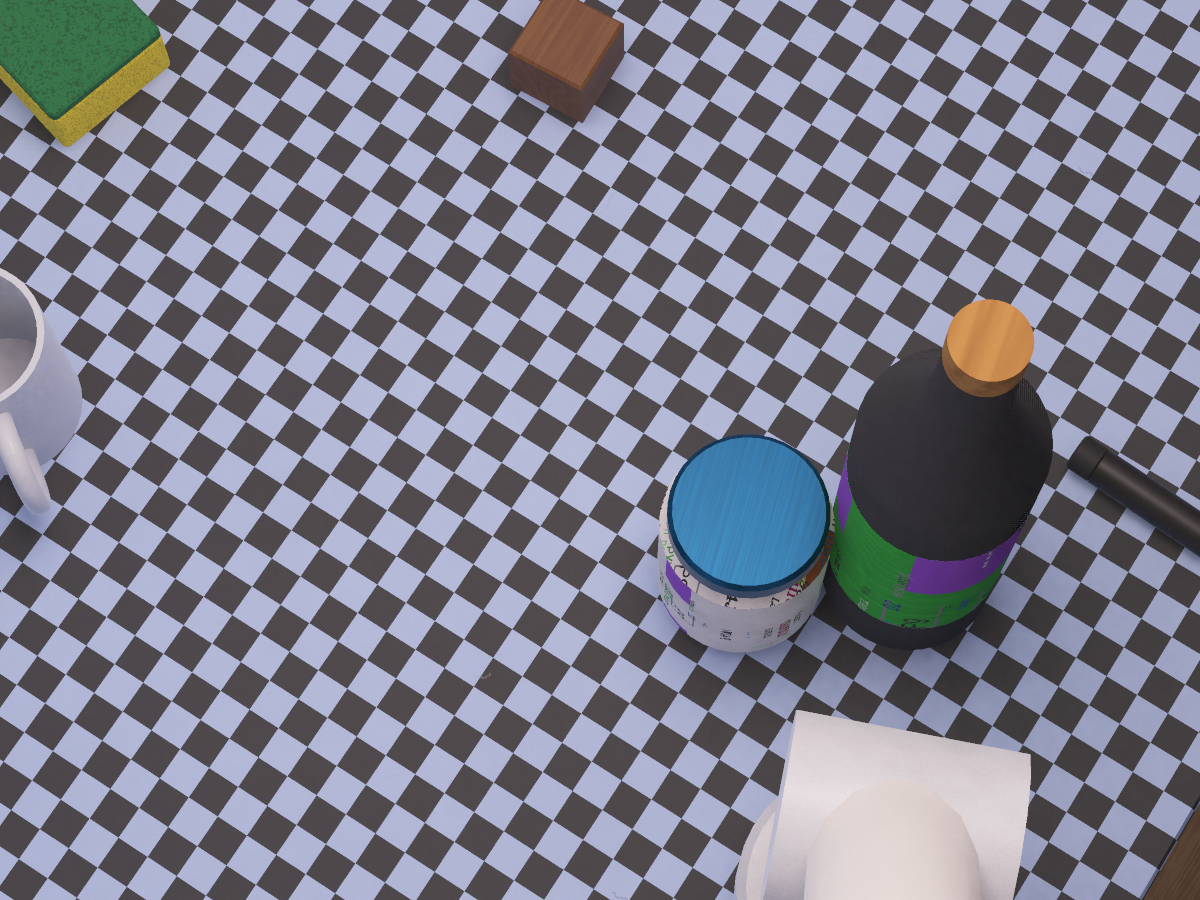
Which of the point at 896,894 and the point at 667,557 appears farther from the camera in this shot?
the point at 667,557

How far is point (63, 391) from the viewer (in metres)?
1.270

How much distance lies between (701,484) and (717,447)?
17 mm

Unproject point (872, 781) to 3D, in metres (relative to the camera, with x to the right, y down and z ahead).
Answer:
(0.099, 0.120, 1.051)

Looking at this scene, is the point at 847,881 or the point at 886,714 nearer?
the point at 847,881

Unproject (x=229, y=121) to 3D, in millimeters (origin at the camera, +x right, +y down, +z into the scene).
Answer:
(-172, -153, 1350)

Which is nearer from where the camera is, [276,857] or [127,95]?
[276,857]

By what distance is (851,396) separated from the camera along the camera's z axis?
1.309m

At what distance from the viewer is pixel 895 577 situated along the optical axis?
116.9cm

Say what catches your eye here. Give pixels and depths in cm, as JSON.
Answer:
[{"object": "jar", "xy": [744, 543], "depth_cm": 118.2}, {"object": "mug", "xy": [35, 397], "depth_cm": 123.7}]

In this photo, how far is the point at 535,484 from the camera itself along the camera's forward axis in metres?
1.297

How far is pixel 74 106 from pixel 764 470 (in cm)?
37.1

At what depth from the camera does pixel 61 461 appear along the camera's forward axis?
1.302 m

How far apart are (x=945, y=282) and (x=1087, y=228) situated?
7.1 cm

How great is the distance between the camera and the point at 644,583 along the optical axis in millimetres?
1284

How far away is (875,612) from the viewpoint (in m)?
1.229

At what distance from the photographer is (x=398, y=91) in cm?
135.5

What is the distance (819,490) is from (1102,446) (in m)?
0.167
